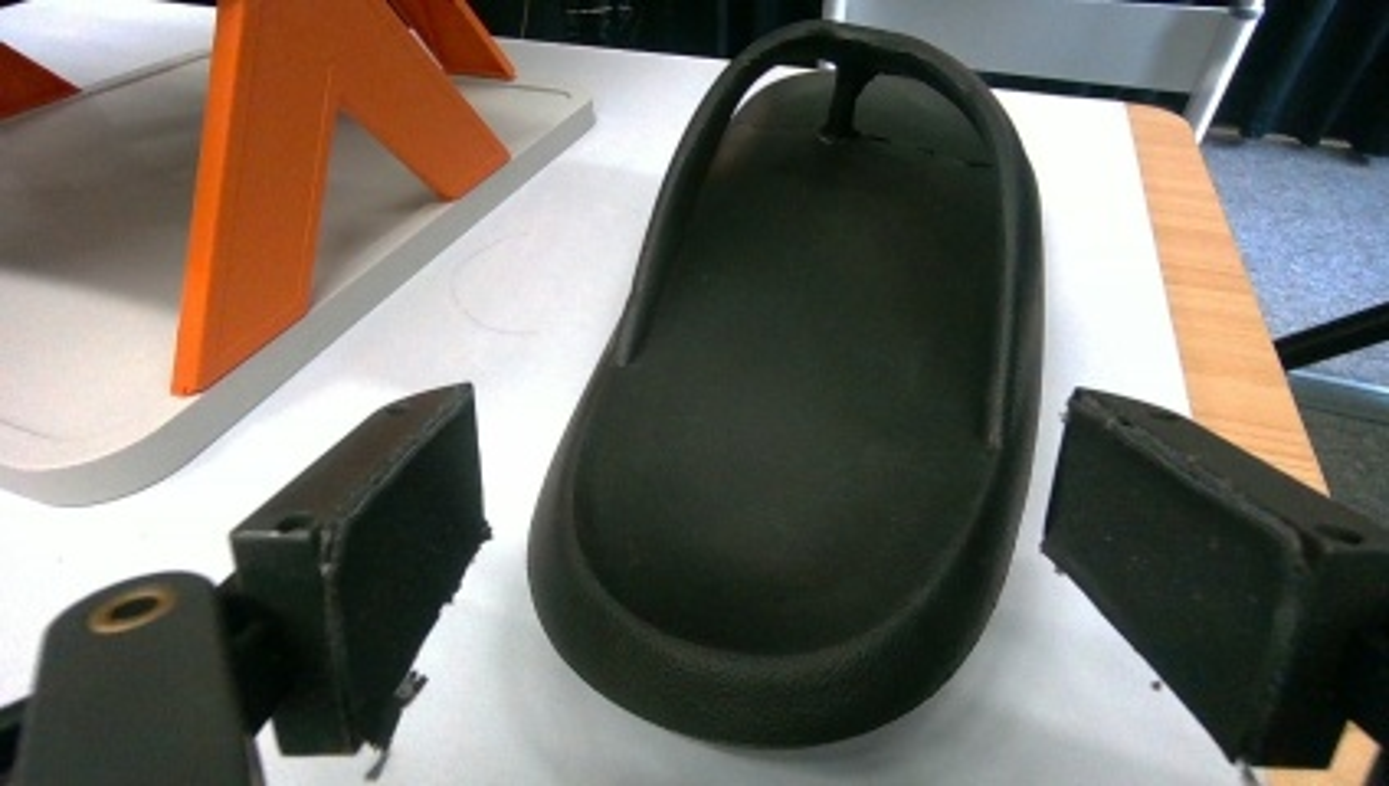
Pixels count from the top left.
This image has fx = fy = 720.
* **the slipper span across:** 0.092 m
